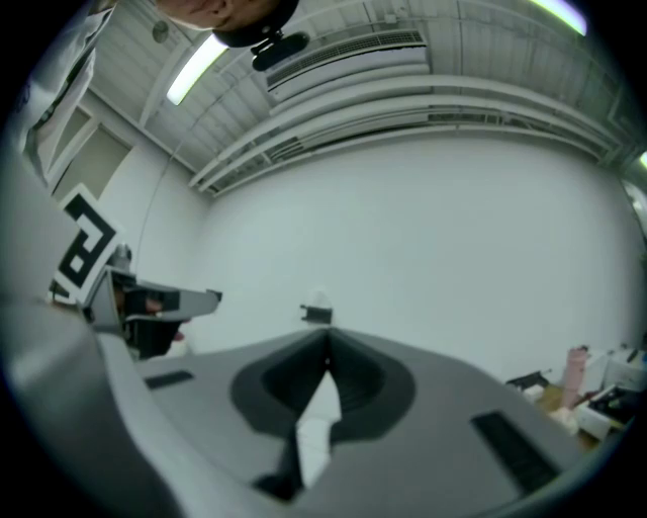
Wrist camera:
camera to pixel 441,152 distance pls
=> 91.8 cm.
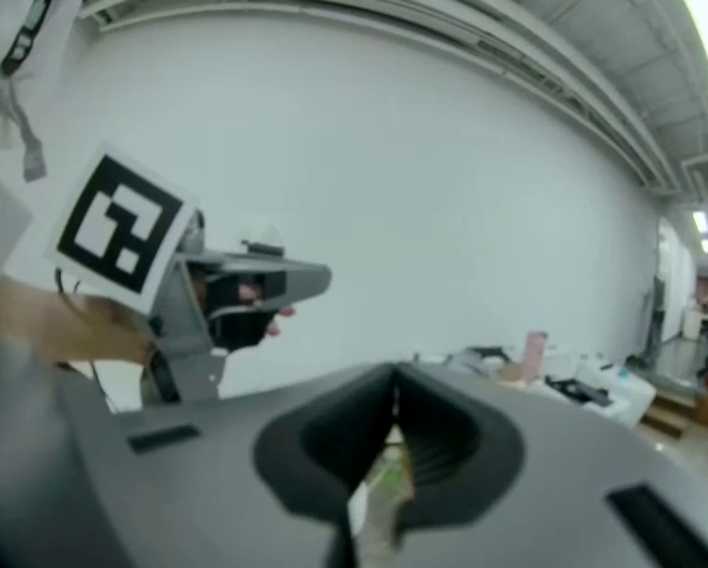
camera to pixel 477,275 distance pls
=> 109.2 cm.
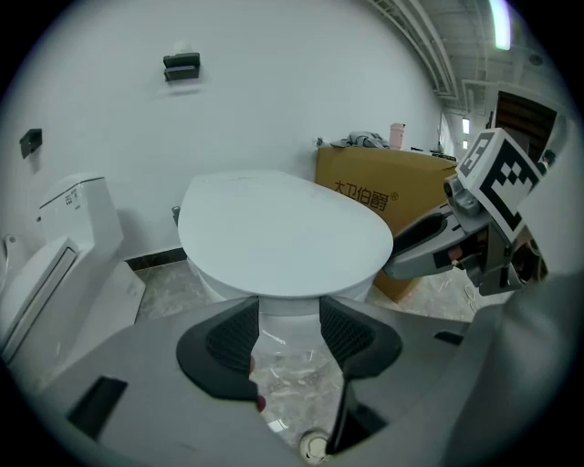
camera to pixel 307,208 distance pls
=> 18.9 cm.
